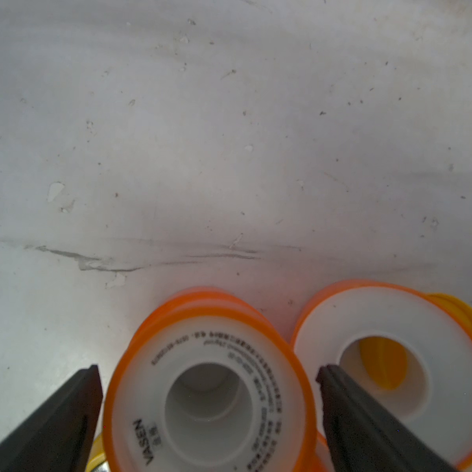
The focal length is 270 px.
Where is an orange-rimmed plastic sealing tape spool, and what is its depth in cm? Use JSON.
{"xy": [191, 358], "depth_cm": 9.2}
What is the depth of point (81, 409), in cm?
8.7
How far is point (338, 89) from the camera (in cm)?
15.5
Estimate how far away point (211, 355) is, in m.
0.093
